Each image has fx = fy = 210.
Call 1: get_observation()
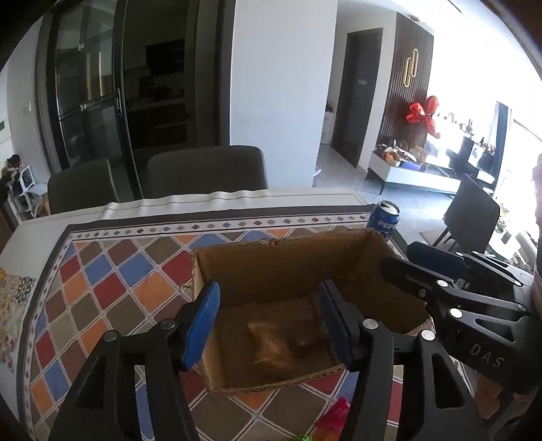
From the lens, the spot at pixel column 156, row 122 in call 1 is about 2.50 meters away.
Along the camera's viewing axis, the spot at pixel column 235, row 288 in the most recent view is 0.27 meters out.
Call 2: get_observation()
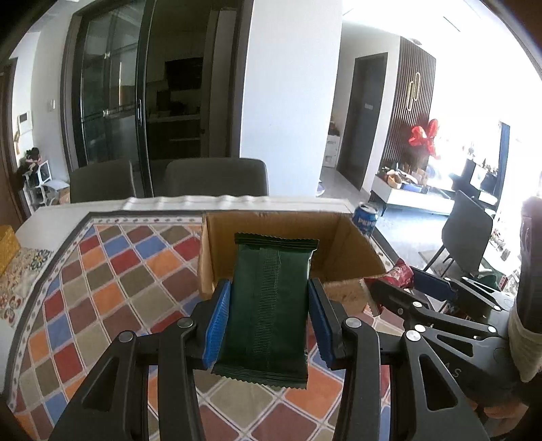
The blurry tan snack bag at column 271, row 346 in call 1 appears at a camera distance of 0.25 meters.
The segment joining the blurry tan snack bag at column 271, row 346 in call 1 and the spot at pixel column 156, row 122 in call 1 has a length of 3.33 meters.
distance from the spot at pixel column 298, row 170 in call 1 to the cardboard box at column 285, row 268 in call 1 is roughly 1.27 meters
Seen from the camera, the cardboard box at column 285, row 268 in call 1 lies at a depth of 0.27 meters.
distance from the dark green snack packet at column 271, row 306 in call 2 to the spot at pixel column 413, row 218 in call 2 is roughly 2.95 meters
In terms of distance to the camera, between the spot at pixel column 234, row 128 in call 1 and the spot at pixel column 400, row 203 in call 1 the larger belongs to the spot at pixel column 400, row 203 in call 1.
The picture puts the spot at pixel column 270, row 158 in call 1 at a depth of 1.33 meters.
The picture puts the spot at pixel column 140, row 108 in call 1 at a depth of 2.29 meters.
